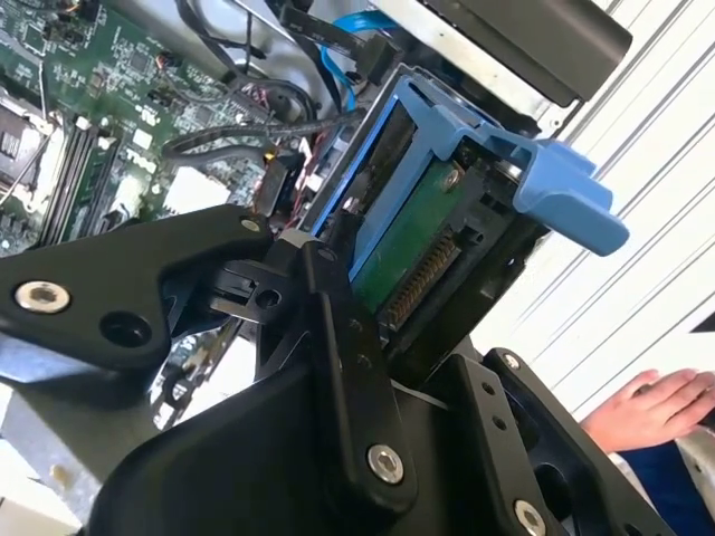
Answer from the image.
Query: Checking: how far is the surface at x=99, y=237 from my camera right now?
Result: 8.2 cm
Query: The disk at x=420, y=240 and the surface at x=134, y=40: which of them is farther from the lens?
Result: the surface at x=134, y=40
Query: Distance to the surface at x=232, y=259 exceeds distance to the surface at x=64, y=394 by how much?
Result: 3.8 cm
